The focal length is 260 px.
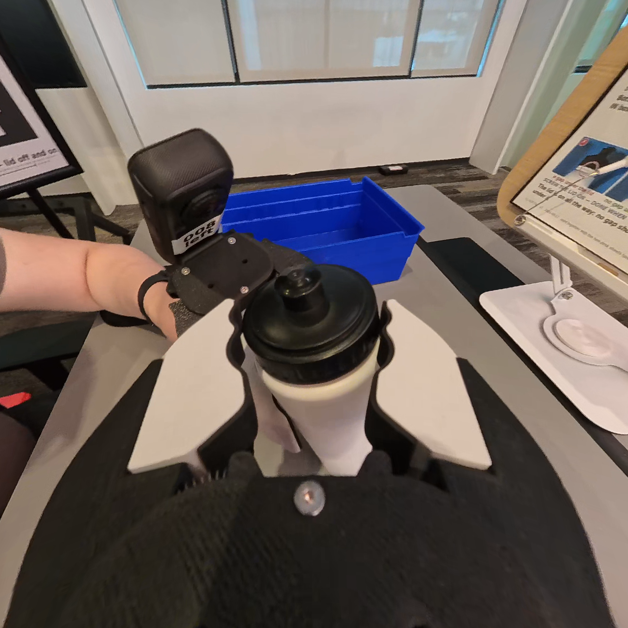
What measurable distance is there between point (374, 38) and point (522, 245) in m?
2.091

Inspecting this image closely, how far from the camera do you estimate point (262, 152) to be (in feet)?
8.311

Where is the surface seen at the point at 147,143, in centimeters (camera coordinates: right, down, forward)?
(-144.3, -147.1, 227.7)

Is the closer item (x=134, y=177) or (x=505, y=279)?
(x=134, y=177)

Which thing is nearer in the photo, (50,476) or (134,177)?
(134,177)

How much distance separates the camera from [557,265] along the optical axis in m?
0.351

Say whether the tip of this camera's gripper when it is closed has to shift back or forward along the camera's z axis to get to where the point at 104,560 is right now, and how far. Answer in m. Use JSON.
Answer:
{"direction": "back", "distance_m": 0.103}

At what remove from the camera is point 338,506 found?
4.9 cm

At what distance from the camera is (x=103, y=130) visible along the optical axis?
78.67 inches

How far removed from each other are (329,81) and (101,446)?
307.3cm

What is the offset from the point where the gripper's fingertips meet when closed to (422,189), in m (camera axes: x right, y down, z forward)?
(0.297, -0.332, 0.570)

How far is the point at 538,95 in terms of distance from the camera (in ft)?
8.245

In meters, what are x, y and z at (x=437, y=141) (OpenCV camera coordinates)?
(1.318, -1.847, 2.820)

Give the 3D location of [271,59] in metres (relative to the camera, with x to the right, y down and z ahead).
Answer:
(-0.345, -2.072, 2.144)

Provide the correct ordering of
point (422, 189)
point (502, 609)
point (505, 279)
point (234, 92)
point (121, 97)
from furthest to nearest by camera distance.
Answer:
point (234, 92) → point (121, 97) → point (422, 189) → point (505, 279) → point (502, 609)

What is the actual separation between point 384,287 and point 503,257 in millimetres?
253

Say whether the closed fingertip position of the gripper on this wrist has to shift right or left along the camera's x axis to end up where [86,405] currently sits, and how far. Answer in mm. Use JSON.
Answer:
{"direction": "left", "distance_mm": 267}

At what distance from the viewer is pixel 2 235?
0.300 m

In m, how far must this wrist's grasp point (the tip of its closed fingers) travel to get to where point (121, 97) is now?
2.791

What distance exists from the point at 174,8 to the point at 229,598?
2.996 m

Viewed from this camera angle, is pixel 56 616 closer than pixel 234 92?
Yes

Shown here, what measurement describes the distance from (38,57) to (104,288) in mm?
1158

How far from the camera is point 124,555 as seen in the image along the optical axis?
0.043m

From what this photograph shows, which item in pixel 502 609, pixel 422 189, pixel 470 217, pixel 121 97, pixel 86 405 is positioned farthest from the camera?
pixel 121 97

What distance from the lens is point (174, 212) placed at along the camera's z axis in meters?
0.125

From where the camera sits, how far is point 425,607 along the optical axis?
0.038m

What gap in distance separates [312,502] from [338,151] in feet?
10.276
